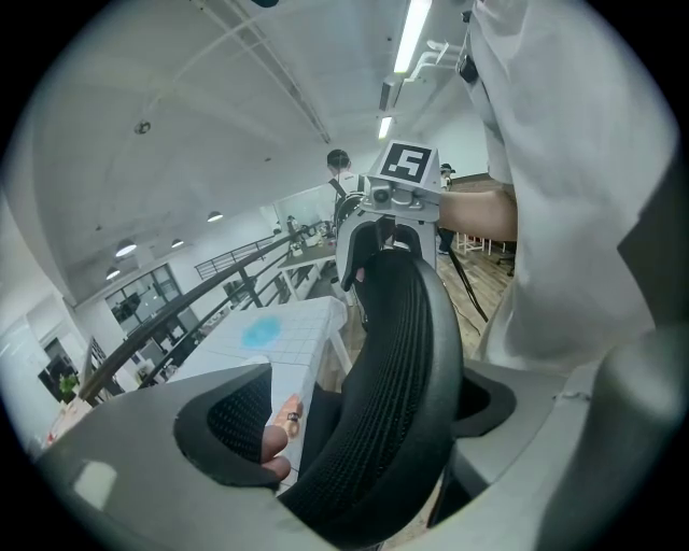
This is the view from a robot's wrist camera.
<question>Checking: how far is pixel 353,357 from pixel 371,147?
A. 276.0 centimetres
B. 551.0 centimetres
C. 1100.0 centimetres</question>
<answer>B</answer>
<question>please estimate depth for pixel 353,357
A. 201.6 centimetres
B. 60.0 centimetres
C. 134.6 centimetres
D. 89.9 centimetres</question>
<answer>C</answer>
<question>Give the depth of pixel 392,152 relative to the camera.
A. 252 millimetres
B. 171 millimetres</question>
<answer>B</answer>
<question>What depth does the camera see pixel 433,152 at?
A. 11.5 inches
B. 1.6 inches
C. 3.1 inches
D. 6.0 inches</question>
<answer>D</answer>
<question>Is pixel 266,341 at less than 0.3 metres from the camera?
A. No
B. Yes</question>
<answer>A</answer>
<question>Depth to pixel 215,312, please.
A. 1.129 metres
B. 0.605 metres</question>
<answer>A</answer>
